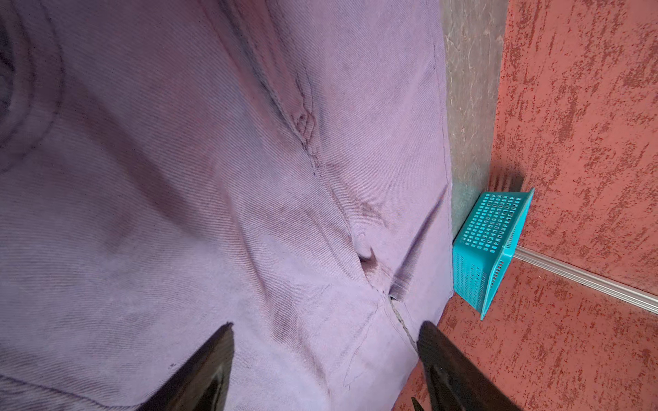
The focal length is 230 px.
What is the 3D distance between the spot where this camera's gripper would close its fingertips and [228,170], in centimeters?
10.2

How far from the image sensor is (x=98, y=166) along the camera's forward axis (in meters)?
0.103

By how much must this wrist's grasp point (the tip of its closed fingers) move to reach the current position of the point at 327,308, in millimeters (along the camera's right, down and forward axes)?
(1, 56, 158)

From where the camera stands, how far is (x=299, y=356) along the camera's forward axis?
0.243m

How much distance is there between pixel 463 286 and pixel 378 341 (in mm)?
445

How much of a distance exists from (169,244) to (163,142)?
0.176 ft

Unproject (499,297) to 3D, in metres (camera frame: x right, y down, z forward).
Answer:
(0.619, 0.312, 0.826)

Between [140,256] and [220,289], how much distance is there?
0.172 ft

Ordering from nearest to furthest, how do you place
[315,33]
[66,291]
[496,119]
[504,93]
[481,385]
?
[481,385] → [66,291] → [315,33] → [504,93] → [496,119]

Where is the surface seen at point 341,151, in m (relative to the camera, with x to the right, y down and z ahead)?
(0.013, -0.042, 0.195)

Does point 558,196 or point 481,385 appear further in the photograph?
point 558,196

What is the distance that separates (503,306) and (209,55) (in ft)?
3.445

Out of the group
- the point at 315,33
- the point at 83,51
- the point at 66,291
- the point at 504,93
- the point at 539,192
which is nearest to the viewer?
the point at 83,51

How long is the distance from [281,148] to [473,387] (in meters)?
0.143

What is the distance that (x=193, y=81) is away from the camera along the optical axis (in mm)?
113

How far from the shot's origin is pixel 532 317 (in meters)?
0.758

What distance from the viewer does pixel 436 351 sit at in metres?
0.079

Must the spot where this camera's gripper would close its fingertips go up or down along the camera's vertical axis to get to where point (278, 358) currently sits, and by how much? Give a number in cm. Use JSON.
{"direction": "down", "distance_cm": 8.8}

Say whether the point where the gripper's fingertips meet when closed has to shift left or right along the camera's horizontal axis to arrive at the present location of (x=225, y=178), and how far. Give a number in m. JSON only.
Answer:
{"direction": "left", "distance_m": 0.061}

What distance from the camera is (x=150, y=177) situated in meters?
0.117

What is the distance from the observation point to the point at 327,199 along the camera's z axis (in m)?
0.195

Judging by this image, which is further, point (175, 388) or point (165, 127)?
point (165, 127)

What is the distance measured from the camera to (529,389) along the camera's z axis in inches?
26.50

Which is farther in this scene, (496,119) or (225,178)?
(496,119)

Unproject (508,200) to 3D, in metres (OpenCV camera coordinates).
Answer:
(0.463, -0.008, 0.587)

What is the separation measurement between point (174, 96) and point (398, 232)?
291 mm

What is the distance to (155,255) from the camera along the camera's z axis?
0.129 m
